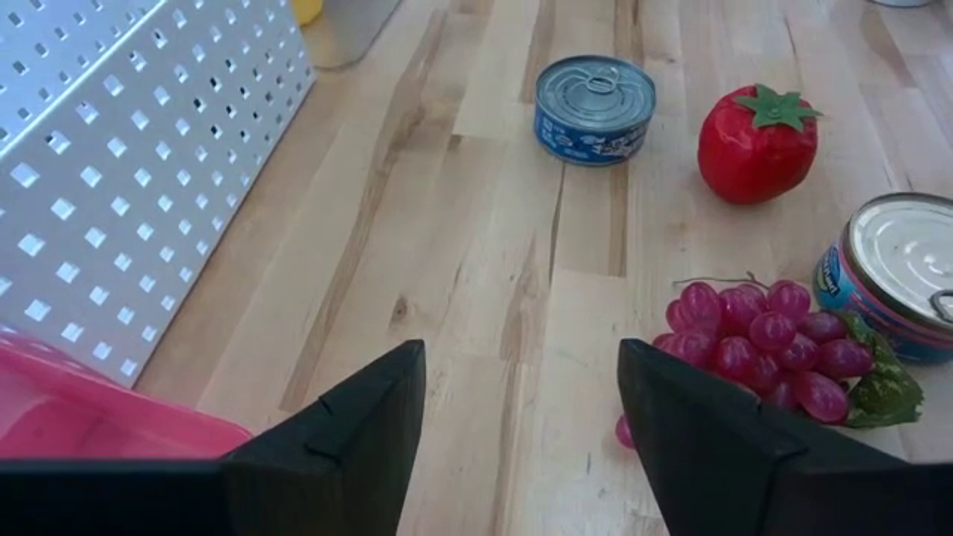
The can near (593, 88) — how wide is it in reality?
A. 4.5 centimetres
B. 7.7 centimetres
B
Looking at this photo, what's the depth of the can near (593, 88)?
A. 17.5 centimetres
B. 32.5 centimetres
B
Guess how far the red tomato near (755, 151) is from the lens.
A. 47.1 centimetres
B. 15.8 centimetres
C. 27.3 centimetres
C
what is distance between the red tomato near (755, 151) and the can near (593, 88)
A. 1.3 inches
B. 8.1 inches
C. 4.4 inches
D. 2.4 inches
C
